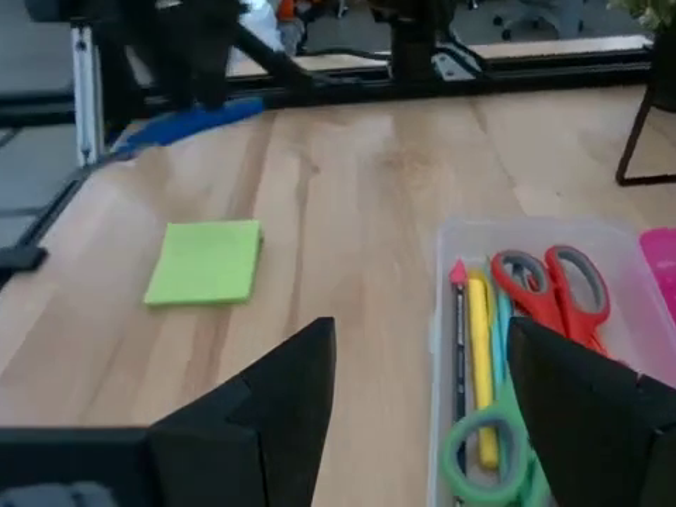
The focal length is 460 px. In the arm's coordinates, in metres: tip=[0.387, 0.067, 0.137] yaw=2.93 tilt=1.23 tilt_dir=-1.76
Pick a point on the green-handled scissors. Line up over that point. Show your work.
Green-handled scissors: pixel (523, 486)
Where the gripper would land: below the picture
Offset right in the picture ~ 0.047 m
Offset up in the picture ~ 0.019 m
Picture right, in the arm's axes = (cos(yaw), sin(yaw)) = (cos(2.93), sin(2.93)) = (-0.978, 0.210)
Picture up, in the arm's axes = (-sin(yaw), cos(yaw)) = (-0.210, -0.978)
Move = offset right * picture right + offset up * picture up = 0.047 * (-0.978, 0.210) + 0.019 * (-0.210, -0.978) = (-0.050, -0.009) m
New position = tip + move = (0.387, 0.067) + (-0.050, -0.009) = (0.337, 0.058) m
Length of the move = sqrt((-0.050)**2 + (-0.009)**2) = 0.051 m
Lined up already (within 0.02 m)? 0.051 >= 0.02, so no
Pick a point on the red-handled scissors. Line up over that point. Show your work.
Red-handled scissors: pixel (535, 282)
Where the gripper would land: below the picture
Offset right in the picture ~ 0.087 m
Offset up in the picture ~ 0.151 m
Picture right, in the arm's axes = (cos(yaw), sin(yaw)) = (cos(2.93), sin(2.93)) = (-0.978, 0.210)
Picture up, in the arm's axes = (-sin(yaw), cos(yaw)) = (-0.210, -0.978)
Move = offset right * picture right + offset up * picture up = 0.087 * (-0.978, 0.210) + 0.151 * (-0.210, -0.978) = (-0.117, -0.129) m
New position = tip + move = (0.387, 0.067) + (-0.117, -0.129) = (0.270, -0.062) m
Length of the move = sqrt((-0.117)**2 + (-0.129)**2) = 0.174 m
Lined up already (within 0.02 m)? 0.174 >= 0.02, so no
